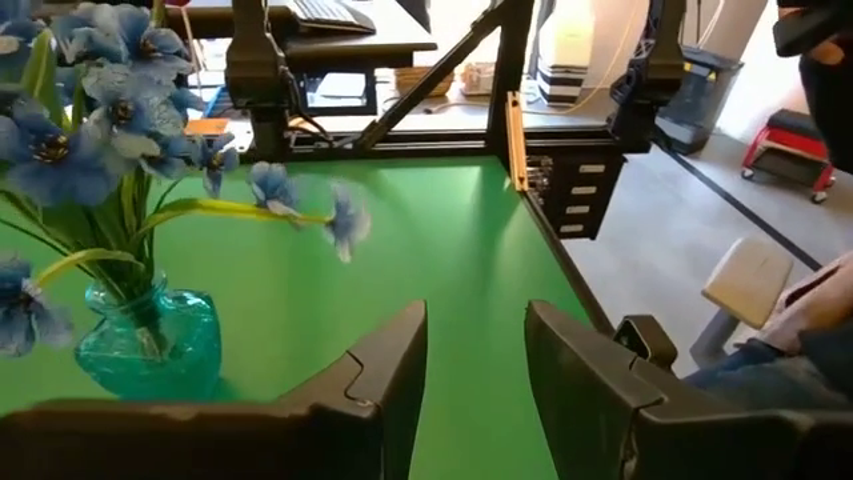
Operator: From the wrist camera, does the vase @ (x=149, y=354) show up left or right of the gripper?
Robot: Pretty sure it's left.
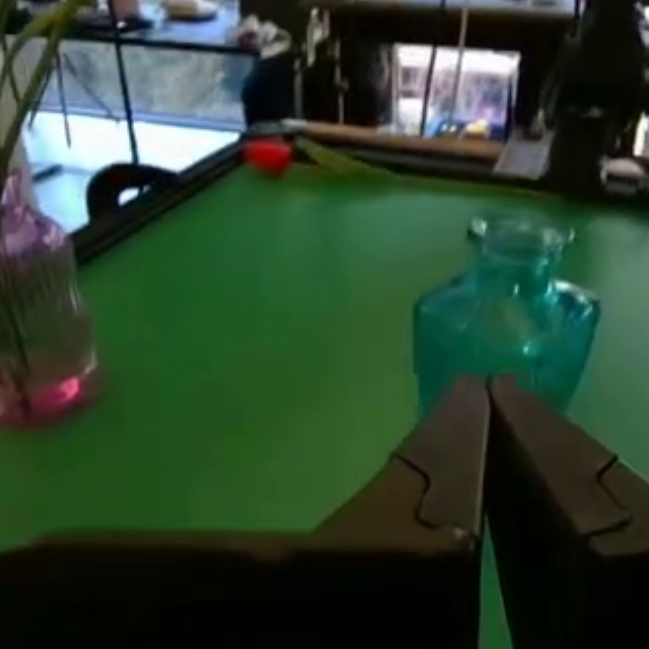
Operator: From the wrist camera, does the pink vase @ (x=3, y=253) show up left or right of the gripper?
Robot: Pretty sure it's left.
